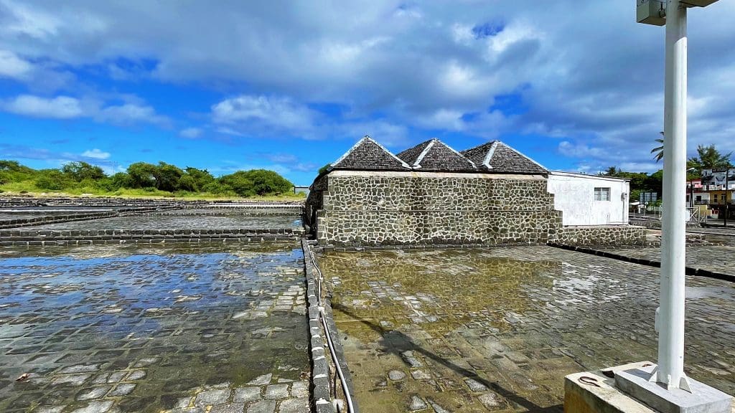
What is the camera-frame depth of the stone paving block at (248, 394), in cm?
326.8
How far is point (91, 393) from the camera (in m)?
3.271
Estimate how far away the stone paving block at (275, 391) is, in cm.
331.8
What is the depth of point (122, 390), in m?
3.324
